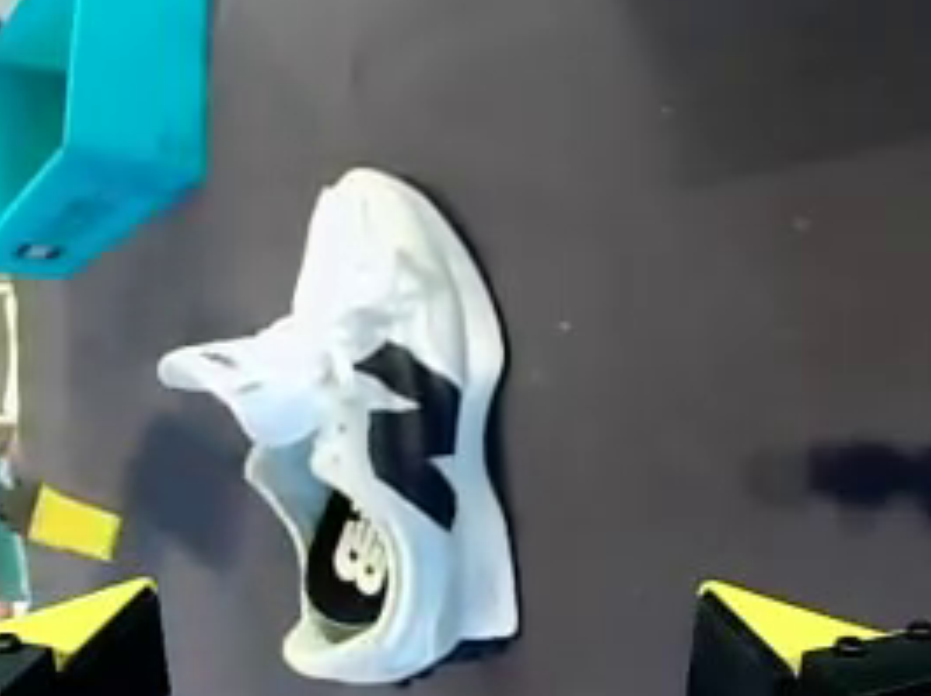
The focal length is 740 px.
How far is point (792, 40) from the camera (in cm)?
30.1
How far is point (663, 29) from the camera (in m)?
0.348
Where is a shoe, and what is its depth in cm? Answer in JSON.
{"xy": [362, 393], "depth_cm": 36.4}
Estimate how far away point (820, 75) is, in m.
0.292
